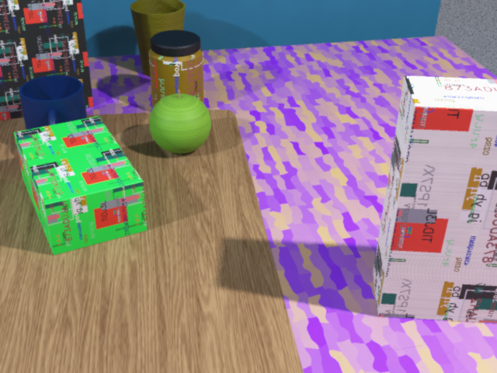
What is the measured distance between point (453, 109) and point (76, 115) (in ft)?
1.71

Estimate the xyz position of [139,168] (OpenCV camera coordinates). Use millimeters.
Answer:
(-141, -24, 855)

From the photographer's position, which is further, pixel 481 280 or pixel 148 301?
pixel 148 301

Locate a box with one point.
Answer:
[81, 184]

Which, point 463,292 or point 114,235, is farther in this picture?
point 114,235

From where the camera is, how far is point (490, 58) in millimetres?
3268

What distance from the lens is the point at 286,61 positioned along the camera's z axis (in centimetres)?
116.9

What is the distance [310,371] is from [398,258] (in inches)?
5.02

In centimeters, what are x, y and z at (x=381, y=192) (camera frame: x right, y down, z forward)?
(16.5, 0.7, 82.1)

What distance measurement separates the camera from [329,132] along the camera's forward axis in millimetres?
949

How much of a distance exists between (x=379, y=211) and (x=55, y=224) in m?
0.37

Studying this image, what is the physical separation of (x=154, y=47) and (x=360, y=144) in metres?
0.32

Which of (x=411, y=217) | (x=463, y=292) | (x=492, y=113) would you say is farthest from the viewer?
(x=463, y=292)

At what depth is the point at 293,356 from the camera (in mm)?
592

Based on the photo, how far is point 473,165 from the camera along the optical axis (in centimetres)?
54.0

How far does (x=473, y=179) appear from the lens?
547 millimetres

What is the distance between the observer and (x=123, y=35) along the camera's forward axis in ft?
3.97

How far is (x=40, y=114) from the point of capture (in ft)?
2.77
